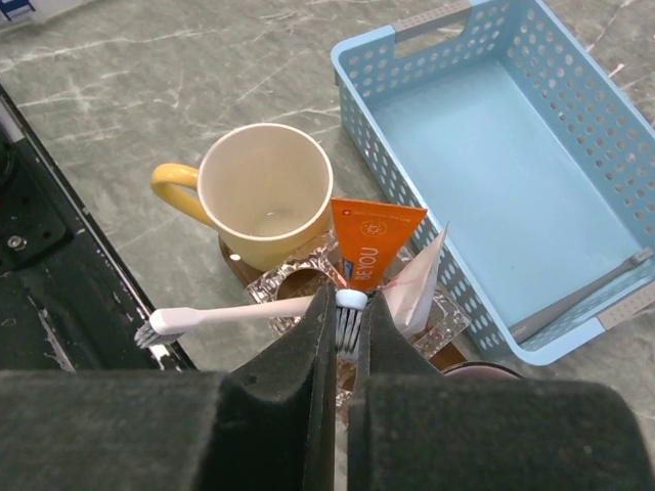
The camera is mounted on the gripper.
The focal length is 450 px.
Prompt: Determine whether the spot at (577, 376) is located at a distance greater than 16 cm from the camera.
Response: Yes

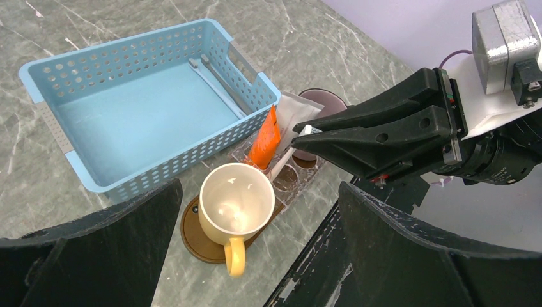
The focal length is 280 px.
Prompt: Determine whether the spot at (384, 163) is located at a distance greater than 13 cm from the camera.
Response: Yes

